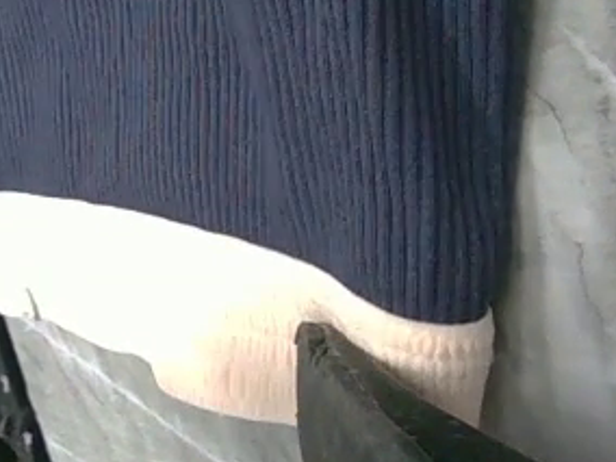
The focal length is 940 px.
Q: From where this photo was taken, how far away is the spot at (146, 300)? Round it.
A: 17 centimeters
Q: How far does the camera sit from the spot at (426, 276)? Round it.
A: 13 centimeters
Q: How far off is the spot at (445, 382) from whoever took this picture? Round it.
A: 13 centimeters
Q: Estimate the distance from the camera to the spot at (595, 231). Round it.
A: 12 centimeters
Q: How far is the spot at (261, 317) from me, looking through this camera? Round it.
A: 15 centimeters
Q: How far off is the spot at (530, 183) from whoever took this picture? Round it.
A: 12 centimeters
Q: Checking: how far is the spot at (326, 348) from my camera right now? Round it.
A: 13 centimeters
